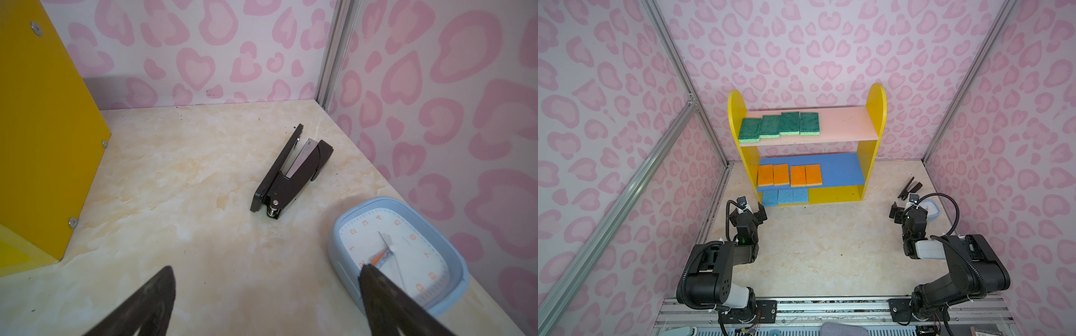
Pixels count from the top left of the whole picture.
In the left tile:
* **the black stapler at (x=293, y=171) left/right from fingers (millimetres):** 36 right
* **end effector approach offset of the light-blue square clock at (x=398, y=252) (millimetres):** 52
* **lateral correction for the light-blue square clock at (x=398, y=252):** right
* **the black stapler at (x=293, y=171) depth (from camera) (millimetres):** 240
